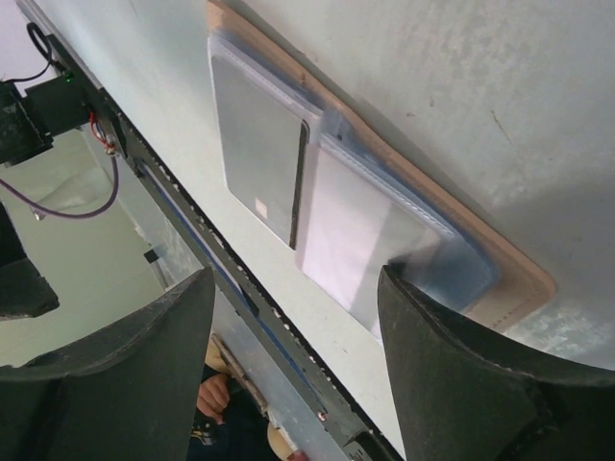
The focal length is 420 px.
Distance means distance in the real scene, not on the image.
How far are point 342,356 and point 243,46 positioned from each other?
0.196m

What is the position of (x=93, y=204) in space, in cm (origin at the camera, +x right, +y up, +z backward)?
(-49.0, 6.1, -93.6)

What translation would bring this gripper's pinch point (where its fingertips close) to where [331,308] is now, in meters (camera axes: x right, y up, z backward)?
(0.018, -0.028, -0.091)

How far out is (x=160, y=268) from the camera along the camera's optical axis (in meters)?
0.944

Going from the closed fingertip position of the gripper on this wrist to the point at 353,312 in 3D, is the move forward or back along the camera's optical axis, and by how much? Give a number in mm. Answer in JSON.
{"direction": "forward", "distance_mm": 44}

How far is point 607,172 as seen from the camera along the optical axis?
0.268 feet

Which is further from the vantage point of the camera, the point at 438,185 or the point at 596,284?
the point at 438,185

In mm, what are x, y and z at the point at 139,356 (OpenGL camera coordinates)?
(-32, -24, -78)

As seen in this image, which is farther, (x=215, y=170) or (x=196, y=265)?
(x=196, y=265)

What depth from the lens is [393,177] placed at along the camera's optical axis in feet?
0.417

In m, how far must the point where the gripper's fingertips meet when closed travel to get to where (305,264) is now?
0.059

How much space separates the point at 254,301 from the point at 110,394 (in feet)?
1.056

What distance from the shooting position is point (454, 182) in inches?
4.54

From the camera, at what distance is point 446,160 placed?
0.113 meters

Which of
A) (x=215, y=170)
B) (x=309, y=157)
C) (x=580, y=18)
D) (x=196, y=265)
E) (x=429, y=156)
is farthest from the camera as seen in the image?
(x=196, y=265)

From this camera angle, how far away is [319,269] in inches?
7.79

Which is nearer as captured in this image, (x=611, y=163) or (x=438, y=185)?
(x=611, y=163)

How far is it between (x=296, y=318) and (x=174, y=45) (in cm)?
19.9

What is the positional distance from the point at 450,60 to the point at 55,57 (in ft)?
1.958

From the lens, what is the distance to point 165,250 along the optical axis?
0.737m

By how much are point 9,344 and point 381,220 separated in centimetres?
172.9

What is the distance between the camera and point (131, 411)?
0.243ft

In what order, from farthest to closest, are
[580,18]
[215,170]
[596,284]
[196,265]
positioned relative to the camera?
1. [196,265]
2. [215,170]
3. [596,284]
4. [580,18]

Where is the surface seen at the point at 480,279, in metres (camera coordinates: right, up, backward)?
(0.049, -0.014, -0.117)

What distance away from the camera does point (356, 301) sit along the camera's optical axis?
0.185 metres

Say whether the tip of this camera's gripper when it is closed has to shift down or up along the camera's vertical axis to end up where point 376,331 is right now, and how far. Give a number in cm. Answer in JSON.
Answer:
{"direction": "down", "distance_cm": 2.8}

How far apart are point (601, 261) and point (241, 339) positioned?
50.8 centimetres
